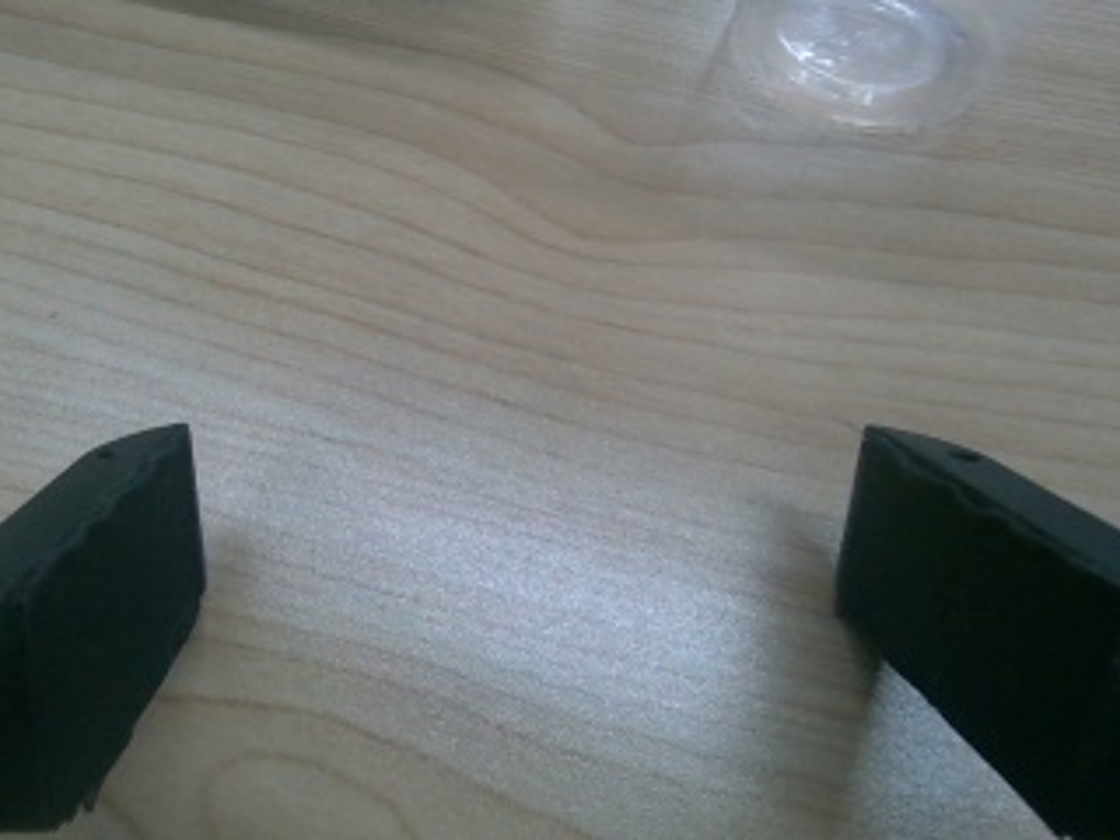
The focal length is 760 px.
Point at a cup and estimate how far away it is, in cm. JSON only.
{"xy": [880, 64], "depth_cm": 14.8}
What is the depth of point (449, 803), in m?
0.089
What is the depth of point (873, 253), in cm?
12.7
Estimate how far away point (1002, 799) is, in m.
0.088
